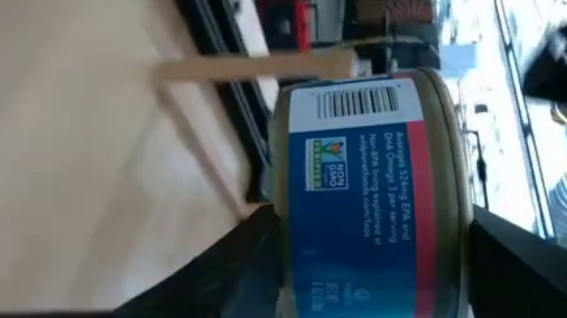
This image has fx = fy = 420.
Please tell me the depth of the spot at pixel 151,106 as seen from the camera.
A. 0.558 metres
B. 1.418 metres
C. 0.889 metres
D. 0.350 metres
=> D.
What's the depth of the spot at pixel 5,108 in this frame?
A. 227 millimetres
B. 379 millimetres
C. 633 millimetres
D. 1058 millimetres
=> A.
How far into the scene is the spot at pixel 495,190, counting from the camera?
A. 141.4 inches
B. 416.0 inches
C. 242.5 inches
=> A.
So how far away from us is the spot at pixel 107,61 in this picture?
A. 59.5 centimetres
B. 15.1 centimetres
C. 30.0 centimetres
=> C.
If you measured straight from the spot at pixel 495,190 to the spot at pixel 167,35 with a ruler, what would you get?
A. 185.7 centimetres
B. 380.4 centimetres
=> B.
